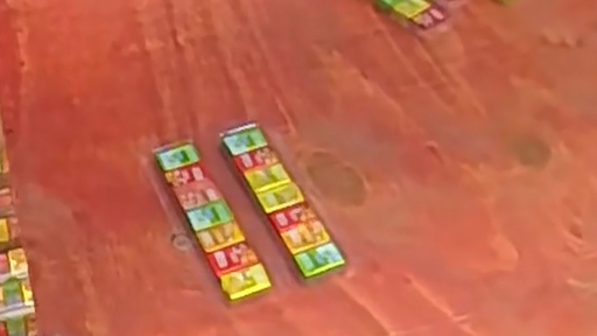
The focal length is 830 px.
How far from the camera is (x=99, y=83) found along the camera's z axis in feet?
1.899

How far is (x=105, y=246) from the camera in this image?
1.546 feet

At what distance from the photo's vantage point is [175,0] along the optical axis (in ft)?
2.069

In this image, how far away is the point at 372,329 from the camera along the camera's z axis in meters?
0.453

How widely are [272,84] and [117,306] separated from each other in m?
0.212

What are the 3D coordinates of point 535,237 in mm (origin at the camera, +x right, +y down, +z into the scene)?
(138, 41, 504)

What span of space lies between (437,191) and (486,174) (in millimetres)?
35

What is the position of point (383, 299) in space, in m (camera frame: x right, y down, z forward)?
(0.046, 0.073, 0.467)

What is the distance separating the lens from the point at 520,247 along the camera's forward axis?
49.8 cm

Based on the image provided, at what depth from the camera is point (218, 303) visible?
45.4 cm

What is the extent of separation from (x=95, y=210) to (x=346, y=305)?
163 mm

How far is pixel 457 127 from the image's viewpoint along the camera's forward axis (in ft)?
1.825

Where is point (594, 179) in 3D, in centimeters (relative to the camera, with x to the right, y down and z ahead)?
(18.2, 0.8, 54.1)

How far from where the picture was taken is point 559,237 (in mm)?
507

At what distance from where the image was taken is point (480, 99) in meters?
0.576

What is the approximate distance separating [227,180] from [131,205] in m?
0.061

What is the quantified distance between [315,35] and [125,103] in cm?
14.8

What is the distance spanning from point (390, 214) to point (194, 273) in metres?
0.126
